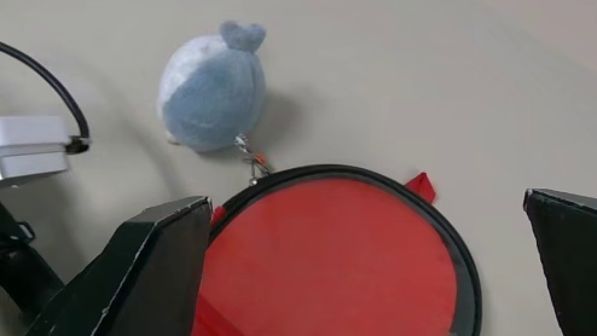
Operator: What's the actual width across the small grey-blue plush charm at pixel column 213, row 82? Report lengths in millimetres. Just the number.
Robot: 68
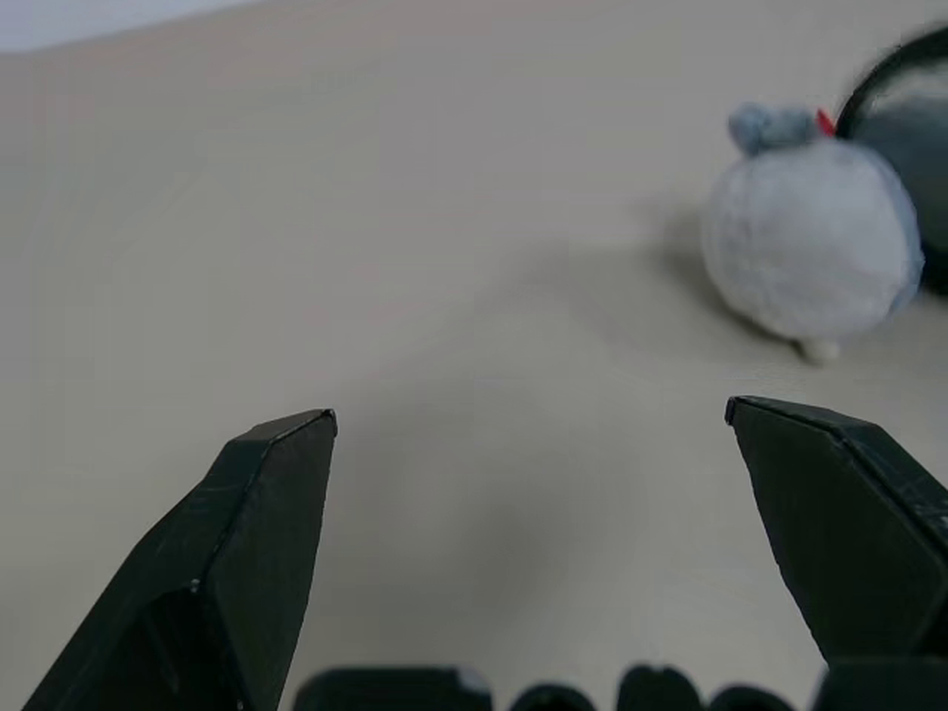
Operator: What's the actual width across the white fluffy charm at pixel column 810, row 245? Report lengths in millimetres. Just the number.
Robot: 70
